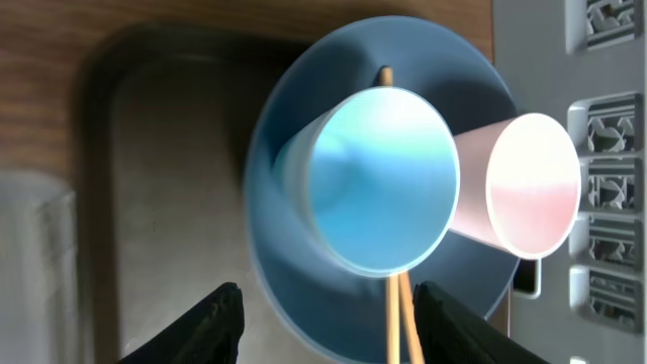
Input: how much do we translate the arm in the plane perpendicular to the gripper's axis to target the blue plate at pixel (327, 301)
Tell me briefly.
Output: Adjust 0.1 cm to the right and 8.5 cm down.
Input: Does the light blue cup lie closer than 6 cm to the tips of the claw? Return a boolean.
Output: False
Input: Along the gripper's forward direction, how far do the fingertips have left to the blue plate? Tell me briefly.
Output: Approx. 8.1 cm.
